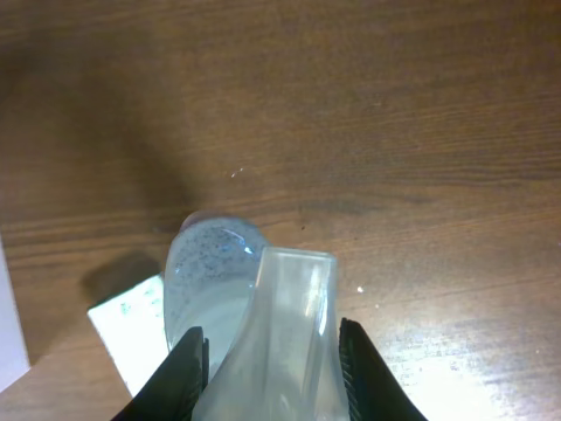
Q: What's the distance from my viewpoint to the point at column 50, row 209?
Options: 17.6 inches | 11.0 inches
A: 11.0 inches
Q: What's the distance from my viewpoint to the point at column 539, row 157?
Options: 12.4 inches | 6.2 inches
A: 12.4 inches
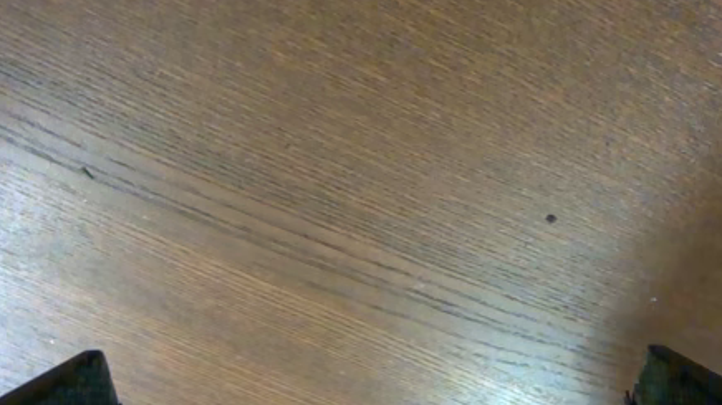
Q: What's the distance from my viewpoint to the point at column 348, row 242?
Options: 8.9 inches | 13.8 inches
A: 8.9 inches
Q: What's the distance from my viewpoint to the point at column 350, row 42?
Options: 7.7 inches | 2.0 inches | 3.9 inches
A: 7.7 inches
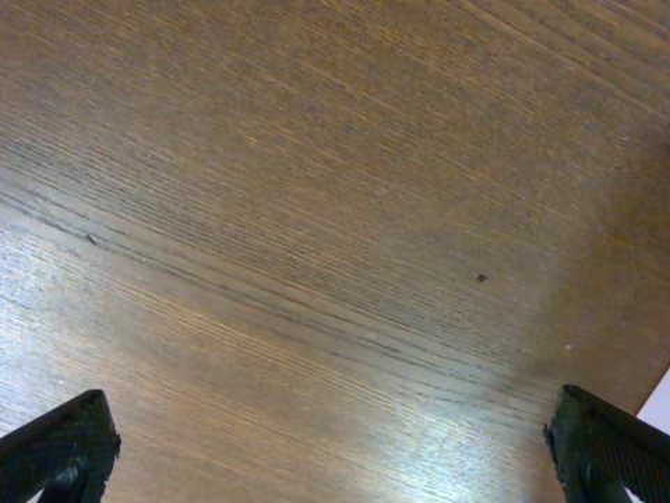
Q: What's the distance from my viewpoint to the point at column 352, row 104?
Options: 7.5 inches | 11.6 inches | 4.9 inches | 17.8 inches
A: 7.5 inches
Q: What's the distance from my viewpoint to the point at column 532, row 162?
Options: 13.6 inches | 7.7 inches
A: 7.7 inches
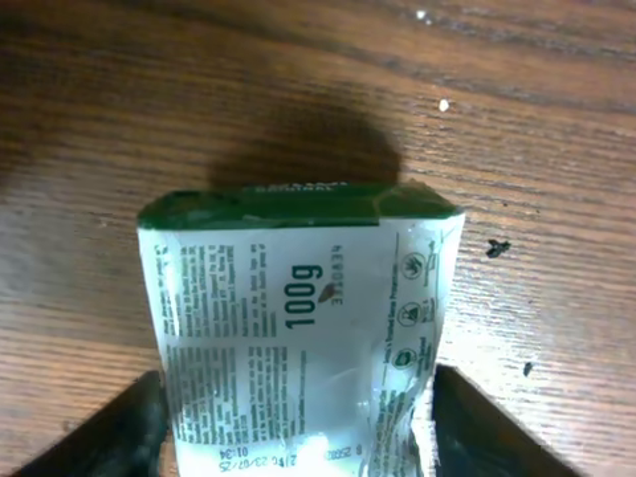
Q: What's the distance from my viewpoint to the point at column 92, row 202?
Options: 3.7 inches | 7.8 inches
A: 3.7 inches
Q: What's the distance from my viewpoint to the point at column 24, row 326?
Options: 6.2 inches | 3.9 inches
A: 3.9 inches
